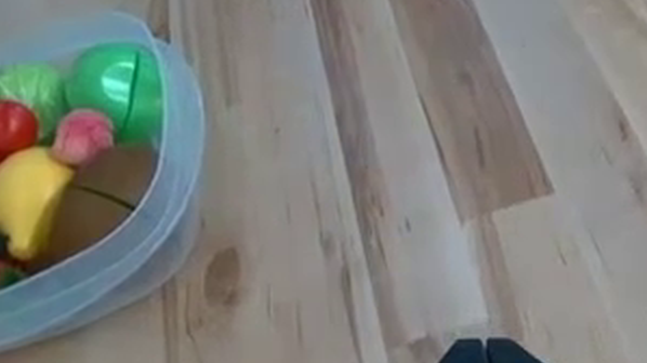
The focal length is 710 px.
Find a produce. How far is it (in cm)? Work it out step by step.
Location: (29, 182)
Edges: (6, 237), (44, 148)
Size in pixels = sqrt((44 - 6)^2 + (237 - 148)^2) = 97 px
True size: about 4.3 cm
Depth = focal length * true size / size in pixels = 710 * 4.3 / 97 = 31.5 cm
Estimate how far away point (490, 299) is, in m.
0.290
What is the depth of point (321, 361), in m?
0.289
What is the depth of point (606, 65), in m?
0.347
